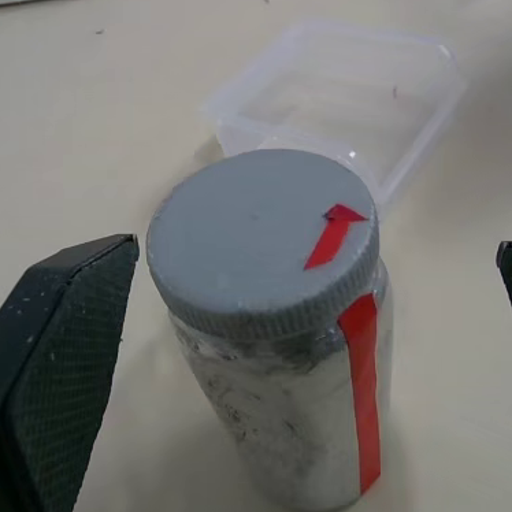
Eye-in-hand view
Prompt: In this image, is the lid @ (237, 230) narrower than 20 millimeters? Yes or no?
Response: No.

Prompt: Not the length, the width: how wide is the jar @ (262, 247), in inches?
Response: roughly 1.8 inches

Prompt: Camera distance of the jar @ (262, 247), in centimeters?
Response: Roughly 10.4 centimeters from the viewpoint.

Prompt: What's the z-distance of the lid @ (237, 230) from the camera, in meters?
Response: That's 0.108 meters.

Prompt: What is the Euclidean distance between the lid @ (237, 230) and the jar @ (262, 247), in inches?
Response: Best guess: 0.3 inches.

